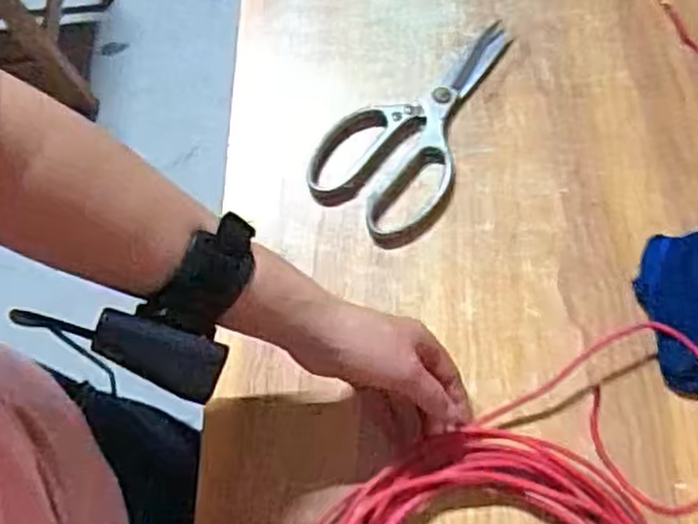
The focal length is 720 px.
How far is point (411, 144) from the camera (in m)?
0.591
